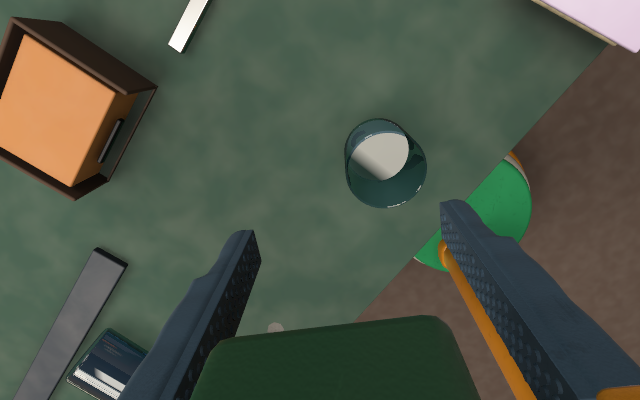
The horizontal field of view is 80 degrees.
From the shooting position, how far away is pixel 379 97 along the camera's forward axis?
36.5cm

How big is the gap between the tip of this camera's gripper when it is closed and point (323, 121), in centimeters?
22.7

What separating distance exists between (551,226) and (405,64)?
1.124 metres

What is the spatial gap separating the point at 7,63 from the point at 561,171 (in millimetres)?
1310

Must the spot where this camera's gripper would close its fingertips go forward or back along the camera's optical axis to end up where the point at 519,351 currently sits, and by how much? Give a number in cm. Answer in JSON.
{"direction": "back", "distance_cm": 7.4}

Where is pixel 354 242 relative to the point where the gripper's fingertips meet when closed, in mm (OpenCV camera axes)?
(26, 33, 255)

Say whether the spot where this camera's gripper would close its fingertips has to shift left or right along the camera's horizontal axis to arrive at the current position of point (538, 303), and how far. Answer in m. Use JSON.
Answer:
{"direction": "right", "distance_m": 0.041}

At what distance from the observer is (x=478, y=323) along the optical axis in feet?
2.553

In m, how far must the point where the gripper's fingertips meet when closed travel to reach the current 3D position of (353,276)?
0.282

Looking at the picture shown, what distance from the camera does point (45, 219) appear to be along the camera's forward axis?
42.4cm

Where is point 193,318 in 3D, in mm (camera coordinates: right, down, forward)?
(-37, 34, 111)

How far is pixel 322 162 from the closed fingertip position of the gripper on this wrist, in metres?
0.229

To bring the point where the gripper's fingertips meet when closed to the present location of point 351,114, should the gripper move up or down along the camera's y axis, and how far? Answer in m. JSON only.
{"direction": "up", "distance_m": 0.098}

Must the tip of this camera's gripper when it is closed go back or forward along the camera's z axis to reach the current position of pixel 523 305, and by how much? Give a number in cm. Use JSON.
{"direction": "back", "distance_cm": 7.5}

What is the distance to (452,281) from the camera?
4.322ft

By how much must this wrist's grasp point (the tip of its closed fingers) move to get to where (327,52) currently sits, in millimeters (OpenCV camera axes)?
(-5, -151, 184)

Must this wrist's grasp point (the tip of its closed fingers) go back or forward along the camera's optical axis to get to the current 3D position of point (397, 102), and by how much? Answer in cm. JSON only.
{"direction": "forward", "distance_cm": 19.9}

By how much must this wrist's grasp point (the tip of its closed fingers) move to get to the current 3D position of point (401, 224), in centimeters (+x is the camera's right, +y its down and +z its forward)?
(7.7, 1.2, 24.5)

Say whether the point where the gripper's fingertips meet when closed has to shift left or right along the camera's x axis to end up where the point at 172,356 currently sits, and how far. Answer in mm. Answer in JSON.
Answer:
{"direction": "left", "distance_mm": 49}

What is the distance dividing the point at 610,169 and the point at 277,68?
1222mm
